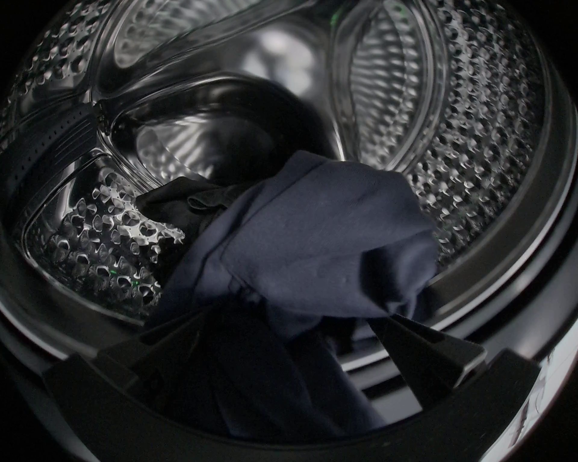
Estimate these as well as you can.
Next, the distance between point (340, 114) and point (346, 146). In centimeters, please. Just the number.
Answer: 4.3
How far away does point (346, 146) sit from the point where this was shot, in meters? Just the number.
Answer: 0.178
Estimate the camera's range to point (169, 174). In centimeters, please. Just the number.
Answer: 18.8
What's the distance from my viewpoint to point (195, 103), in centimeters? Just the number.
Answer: 12.4
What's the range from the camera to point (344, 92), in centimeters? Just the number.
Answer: 12.4
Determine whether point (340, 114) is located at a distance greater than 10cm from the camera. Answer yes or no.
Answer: Yes
